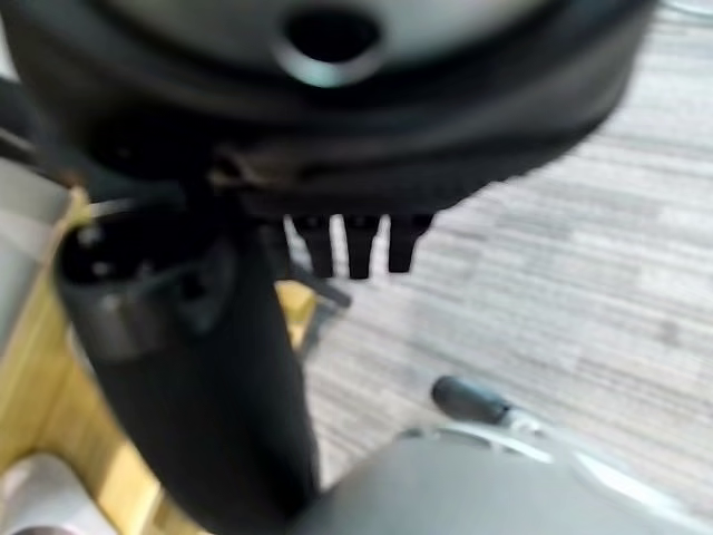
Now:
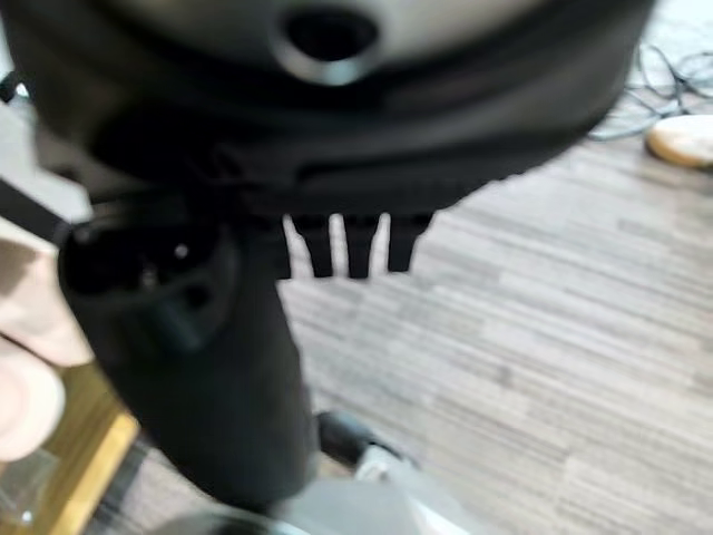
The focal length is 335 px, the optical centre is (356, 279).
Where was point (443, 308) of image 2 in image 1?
[582, 258]
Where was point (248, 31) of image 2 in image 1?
on the gripper
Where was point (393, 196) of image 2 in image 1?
on the gripper
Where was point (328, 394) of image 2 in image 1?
[448, 358]
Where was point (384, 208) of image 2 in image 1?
on the gripper
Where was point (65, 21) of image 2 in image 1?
on the gripper
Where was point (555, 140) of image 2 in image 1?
on the gripper
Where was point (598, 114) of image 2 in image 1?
on the gripper
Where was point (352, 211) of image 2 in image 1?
on the gripper
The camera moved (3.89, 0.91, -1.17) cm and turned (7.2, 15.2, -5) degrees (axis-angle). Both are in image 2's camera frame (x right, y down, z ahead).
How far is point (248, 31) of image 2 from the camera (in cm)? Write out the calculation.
Match in image 1: it moves with the camera, so can't triangulate
Estimated depth: about 3.9 cm
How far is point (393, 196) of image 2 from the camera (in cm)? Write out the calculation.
Match in image 1: it moves with the camera, so can't triangulate
Estimated depth: about 6.1 cm
